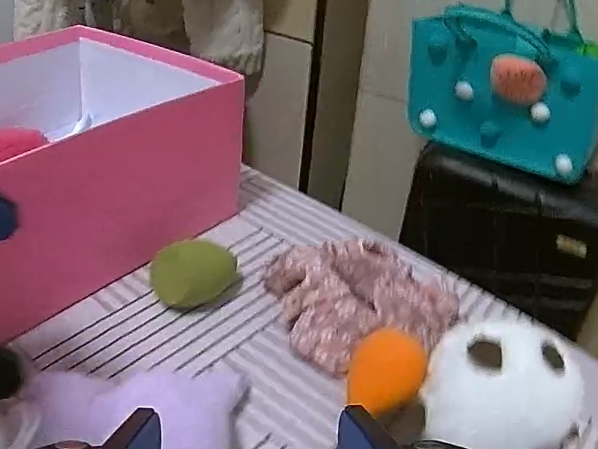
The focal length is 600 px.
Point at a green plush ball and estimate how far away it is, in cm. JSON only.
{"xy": [193, 274], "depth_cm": 34.7}
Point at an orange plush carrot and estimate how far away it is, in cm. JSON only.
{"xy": [384, 366], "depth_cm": 29.4}
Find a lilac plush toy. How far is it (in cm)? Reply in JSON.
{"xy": [177, 422], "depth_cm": 25.0}
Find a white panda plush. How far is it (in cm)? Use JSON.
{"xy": [504, 390], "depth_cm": 25.2}
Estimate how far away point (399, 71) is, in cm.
105.3
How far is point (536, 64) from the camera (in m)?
0.71
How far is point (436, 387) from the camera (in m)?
0.27
